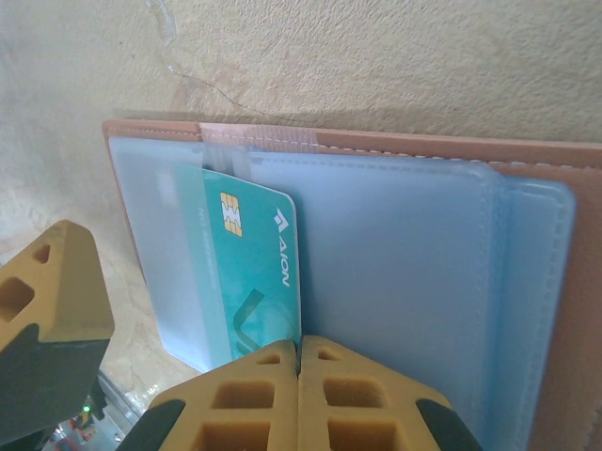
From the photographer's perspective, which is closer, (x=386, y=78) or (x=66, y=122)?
(x=386, y=78)

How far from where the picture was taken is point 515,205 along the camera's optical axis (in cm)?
6.0

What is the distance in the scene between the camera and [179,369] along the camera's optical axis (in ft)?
0.640

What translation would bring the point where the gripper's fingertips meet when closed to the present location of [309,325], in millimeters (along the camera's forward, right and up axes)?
(6, 2, 6)

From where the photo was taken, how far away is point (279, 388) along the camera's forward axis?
0.223ft

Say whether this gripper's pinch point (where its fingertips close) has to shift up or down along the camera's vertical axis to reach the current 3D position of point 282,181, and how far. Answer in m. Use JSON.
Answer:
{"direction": "up", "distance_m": 0.044}

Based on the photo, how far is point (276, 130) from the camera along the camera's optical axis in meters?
0.091

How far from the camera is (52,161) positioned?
20.9 centimetres

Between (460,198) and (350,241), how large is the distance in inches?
1.01

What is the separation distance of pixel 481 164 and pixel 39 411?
13.5 cm

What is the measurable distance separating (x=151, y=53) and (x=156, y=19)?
0.034 ft

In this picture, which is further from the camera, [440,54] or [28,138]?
[28,138]

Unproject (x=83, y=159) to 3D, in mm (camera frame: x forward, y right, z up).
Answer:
(178, -104, 31)

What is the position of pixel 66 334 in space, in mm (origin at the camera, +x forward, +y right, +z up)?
(105, -66, -32)

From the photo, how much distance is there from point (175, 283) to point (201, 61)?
8.1 centimetres

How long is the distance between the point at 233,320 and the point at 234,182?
0.155 feet

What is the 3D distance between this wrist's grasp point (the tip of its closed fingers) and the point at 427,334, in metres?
0.033

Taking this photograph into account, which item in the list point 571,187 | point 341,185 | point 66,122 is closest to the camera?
point 571,187

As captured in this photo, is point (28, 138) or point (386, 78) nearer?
point (386, 78)

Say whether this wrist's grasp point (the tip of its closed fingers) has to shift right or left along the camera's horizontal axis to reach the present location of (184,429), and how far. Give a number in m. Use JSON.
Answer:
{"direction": "left", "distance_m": 0.018}

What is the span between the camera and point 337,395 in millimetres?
73

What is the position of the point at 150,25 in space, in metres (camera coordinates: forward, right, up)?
(0.109, -0.044, 0.058)

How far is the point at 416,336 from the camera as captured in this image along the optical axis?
0.261 ft

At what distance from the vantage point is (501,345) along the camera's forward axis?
70 millimetres

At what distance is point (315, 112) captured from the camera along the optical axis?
8.2 cm

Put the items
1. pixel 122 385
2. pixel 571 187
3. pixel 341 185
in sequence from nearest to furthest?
pixel 571 187
pixel 341 185
pixel 122 385
